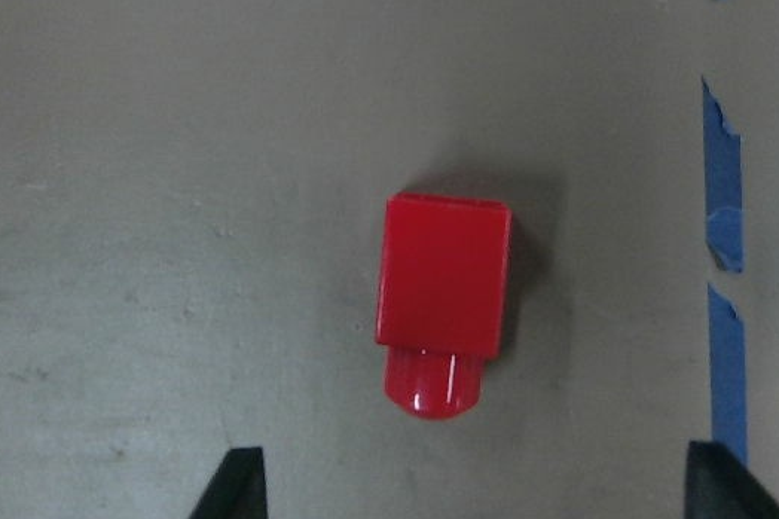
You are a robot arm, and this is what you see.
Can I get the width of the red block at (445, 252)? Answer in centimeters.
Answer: 3.0cm
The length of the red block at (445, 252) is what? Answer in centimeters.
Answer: 5.7cm
